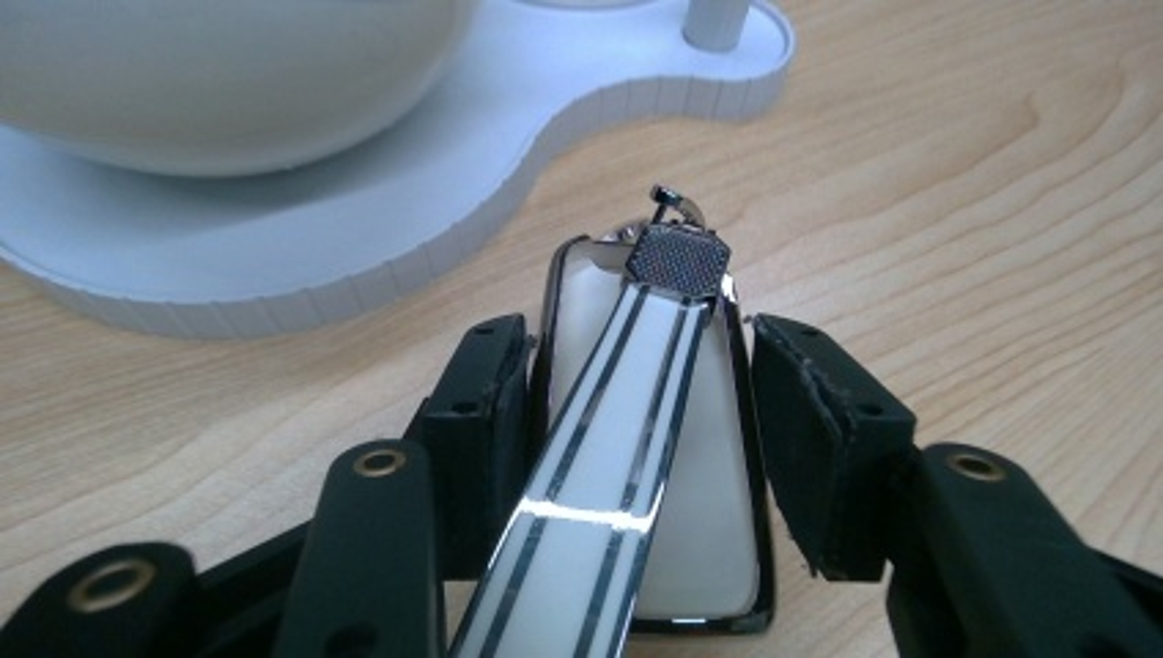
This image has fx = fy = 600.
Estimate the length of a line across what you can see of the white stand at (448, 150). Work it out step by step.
Actual size ≈ 22.8 cm
Opposite edges: (15, 266), (789, 59)
Size in the image = √((789 - 15)² + (266 - 59)²) = 801 px
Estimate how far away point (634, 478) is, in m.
0.074
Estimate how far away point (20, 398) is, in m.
0.138
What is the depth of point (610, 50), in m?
0.200
